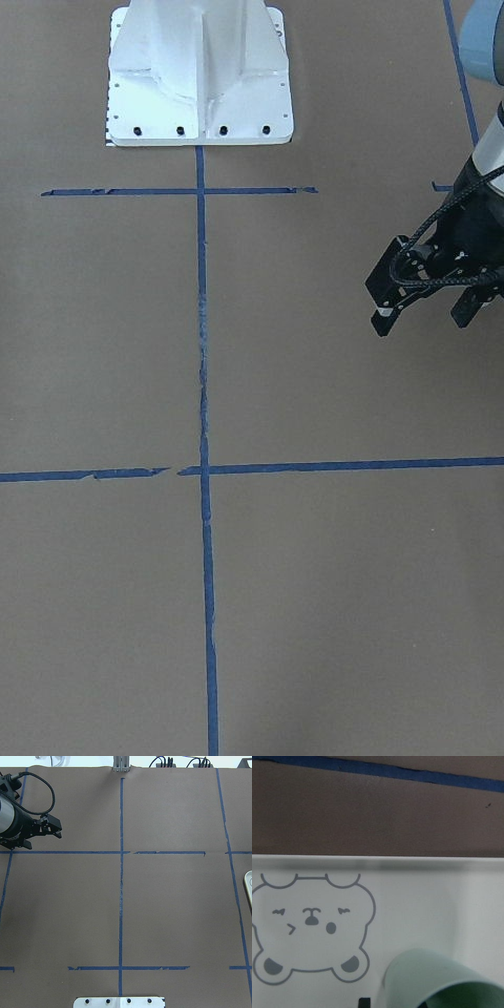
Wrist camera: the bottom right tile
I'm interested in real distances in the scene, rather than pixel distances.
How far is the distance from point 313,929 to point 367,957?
0.165 ft

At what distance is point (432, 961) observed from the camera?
0.667 feet

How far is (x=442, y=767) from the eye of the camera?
20.5 centimetres

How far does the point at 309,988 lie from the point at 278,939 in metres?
0.05

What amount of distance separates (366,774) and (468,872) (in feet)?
0.39

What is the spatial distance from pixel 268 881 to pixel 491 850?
18.7cm

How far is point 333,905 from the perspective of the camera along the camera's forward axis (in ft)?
0.64

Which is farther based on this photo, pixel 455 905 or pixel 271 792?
pixel 455 905

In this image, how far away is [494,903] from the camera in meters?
0.21

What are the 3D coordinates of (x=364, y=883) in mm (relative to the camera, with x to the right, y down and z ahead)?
(-11, 1, 198)

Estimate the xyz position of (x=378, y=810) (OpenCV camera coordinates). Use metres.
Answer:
(0.000, -0.058, 0.199)

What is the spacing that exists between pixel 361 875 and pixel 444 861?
0.07 meters

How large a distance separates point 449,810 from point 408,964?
0.437 ft

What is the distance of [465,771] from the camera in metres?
0.21

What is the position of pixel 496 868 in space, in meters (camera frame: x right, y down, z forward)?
(0.101, -0.011, 0.212)

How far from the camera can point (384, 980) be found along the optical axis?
0.20m

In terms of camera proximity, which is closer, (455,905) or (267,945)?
(267,945)

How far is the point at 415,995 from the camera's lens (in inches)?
7.06

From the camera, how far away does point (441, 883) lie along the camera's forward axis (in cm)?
20.7

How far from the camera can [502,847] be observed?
0.706 ft
